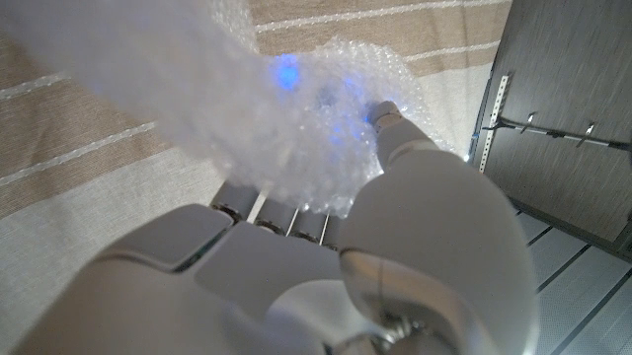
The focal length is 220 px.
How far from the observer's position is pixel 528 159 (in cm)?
166.9

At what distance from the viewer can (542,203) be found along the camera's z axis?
169.0 cm

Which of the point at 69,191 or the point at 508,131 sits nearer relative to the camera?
the point at 69,191

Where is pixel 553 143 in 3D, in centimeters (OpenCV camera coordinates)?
(161.5, -26.8, 152.0)

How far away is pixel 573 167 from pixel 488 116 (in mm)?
611

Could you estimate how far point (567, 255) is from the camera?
4.792ft

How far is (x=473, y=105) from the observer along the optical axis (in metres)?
0.83

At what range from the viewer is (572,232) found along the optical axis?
1564 millimetres

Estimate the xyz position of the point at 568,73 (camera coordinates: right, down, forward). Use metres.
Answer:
(1.541, -0.643, 1.364)

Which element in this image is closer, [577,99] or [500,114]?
[577,99]

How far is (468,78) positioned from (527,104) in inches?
50.42

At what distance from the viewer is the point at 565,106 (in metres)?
1.41

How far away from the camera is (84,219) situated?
1.518 feet

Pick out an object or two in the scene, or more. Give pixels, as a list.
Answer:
- sheet [295, 117]

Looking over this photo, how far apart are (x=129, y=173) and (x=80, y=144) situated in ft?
0.28

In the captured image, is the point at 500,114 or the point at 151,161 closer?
the point at 151,161

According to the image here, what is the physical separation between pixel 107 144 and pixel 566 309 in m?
2.15

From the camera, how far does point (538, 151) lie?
1605 millimetres
